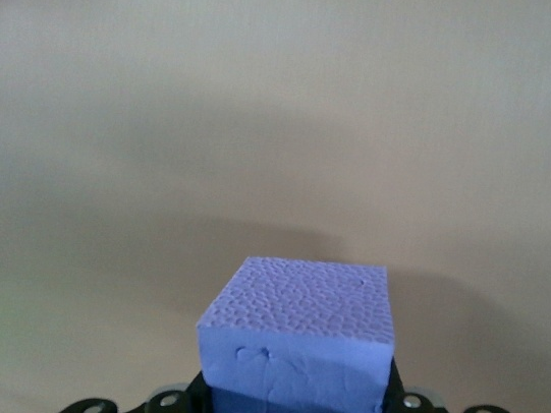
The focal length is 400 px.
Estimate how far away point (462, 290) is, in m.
0.21
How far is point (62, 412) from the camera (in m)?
0.11
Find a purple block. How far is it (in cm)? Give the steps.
Location: (297, 333)
Endpoints: (201, 362), (390, 362)
Apparent size = 390 - 201 = 189 px
Real size ≈ 5.6 cm
Depth = focal length * real size / apparent size = 400 * 5.6 / 189 = 11.9 cm
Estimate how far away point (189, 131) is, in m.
0.22
